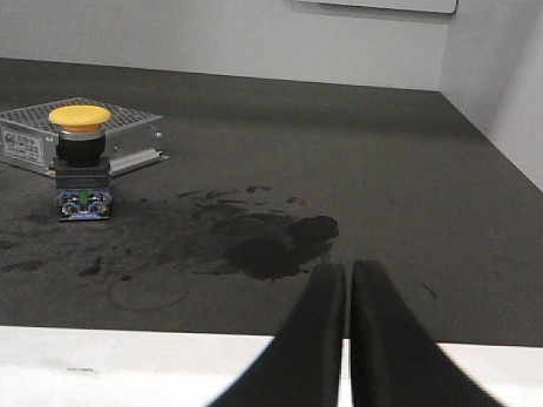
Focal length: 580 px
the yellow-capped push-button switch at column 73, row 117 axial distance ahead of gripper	27.4 centimeters.
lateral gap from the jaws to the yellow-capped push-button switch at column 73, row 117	Left by 18.0 centimeters.
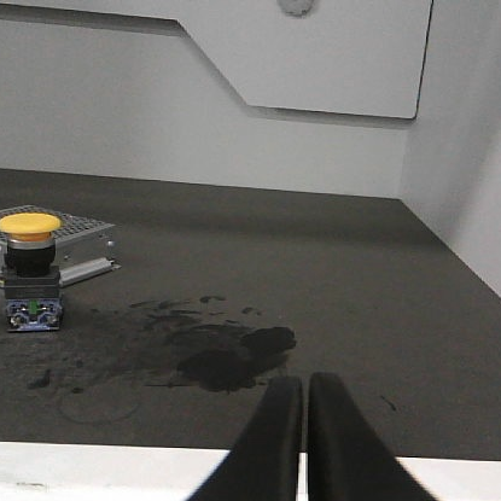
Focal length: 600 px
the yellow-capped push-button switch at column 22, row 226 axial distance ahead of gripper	27.4 centimeters.
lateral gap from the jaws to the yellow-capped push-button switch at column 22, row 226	Left by 18.0 centimeters.
